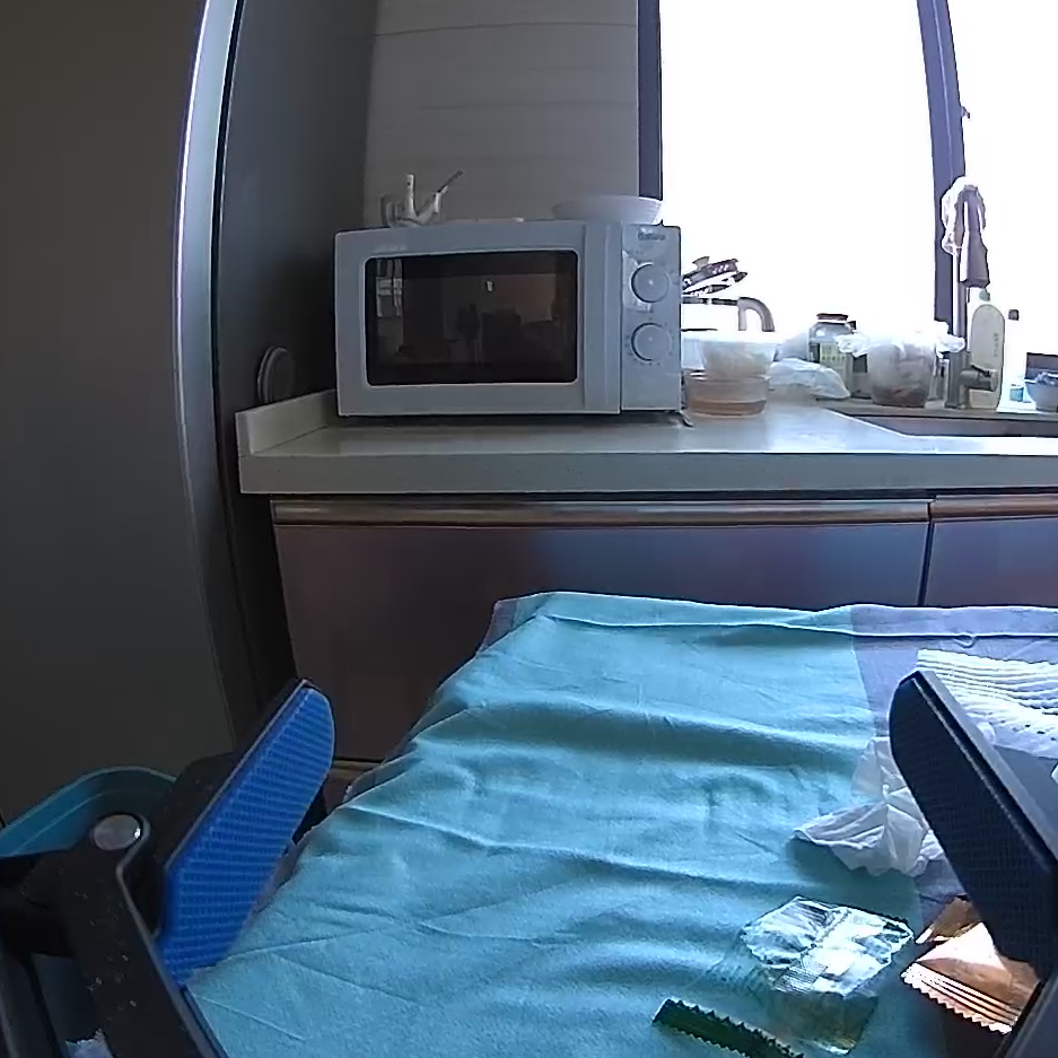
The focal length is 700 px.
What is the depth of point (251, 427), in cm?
64.4
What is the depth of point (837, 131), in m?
1.263
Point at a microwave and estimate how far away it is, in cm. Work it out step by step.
Position in the image: (510, 314)
Opposite edges: (506, 221), (508, 413)
Span in pixels = √((508 - 506)² + (413 - 221)²) = 192 px
Physical span ≈ 23.6 cm
Distance = focal length × physical span / span in pixels = 700 × 23.6 / 192 = 86.0 cm
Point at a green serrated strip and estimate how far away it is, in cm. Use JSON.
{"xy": [768, 1052], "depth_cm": 13.6}
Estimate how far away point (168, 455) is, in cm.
53.7
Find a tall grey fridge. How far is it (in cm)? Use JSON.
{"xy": [84, 176], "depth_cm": 47.5}
